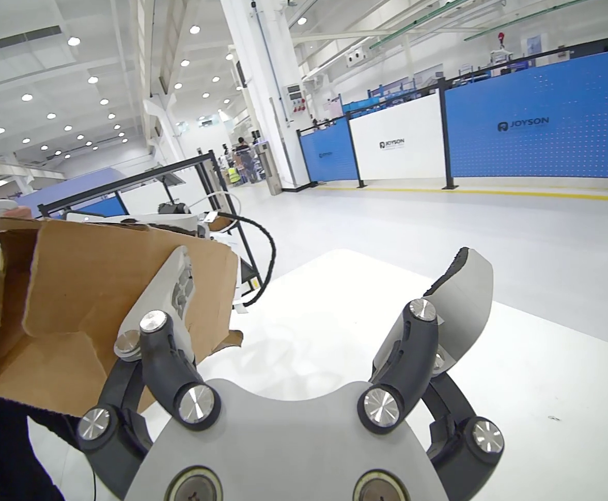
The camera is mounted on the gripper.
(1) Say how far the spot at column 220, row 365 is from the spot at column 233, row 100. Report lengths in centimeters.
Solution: 602.0 centimeters.
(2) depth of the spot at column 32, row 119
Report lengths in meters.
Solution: 4.293 meters.
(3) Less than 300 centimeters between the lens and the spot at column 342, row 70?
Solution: Nope.
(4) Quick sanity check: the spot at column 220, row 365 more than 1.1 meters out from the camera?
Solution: Nope.
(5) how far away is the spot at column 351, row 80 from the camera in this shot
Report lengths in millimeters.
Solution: 5262 millimeters.
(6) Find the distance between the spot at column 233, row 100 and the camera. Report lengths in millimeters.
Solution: 5182 millimeters.
